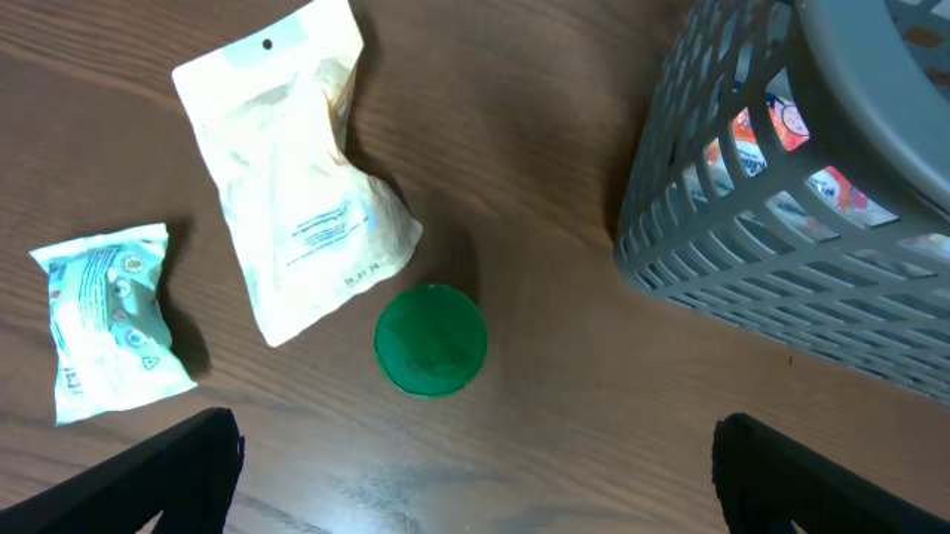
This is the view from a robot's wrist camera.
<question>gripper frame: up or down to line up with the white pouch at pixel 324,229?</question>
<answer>Down.</answer>
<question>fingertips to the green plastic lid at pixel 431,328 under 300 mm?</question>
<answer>Yes.</answer>
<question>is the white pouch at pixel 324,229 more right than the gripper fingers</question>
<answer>No.</answer>
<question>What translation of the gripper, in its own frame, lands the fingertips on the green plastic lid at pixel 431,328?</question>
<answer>26 mm to the left, 81 mm down, 163 mm forward.</answer>
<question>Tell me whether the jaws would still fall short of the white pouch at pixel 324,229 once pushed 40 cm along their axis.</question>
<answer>No.</answer>
